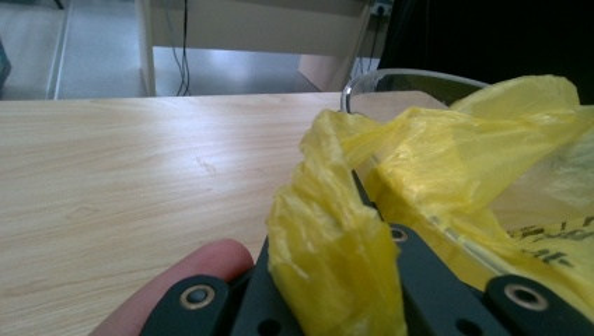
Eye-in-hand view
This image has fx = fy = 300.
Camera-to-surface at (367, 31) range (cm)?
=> Maybe 180.4 centimeters.
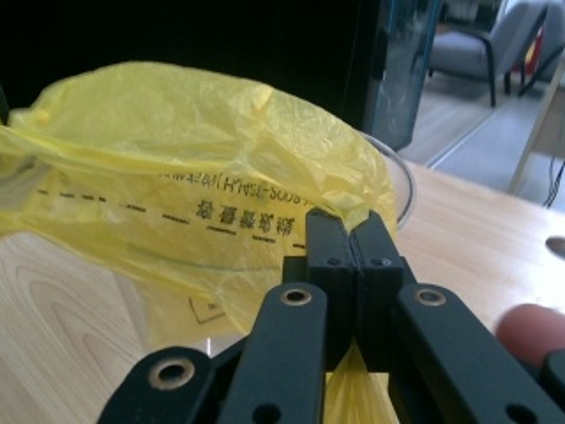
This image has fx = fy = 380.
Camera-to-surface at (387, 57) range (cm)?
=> Maybe 152.8 centimeters.
